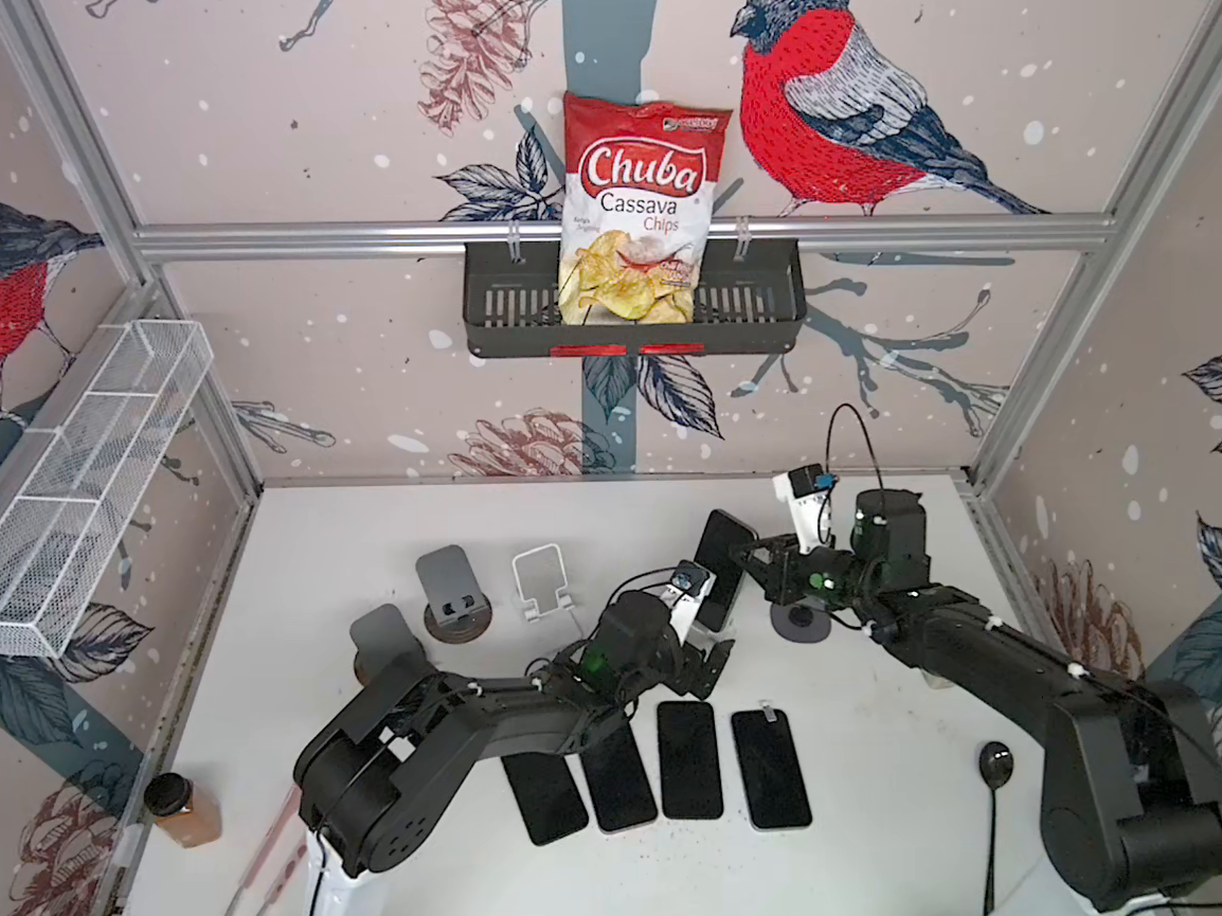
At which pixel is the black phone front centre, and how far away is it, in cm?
(766, 750), 97.6 cm
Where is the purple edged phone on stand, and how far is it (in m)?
(621, 794), 0.902 m
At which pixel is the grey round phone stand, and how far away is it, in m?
(805, 628), 1.058 m
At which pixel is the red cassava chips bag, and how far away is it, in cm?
(630, 253), 88.0 cm
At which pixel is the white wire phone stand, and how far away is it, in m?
(540, 575), 0.997 m
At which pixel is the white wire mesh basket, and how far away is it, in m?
(20, 584), 0.715 m
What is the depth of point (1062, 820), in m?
0.502
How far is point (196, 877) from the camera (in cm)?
85.0
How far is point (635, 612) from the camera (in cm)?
75.0
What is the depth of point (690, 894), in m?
0.836
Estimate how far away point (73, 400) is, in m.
0.816
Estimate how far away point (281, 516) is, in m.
1.229
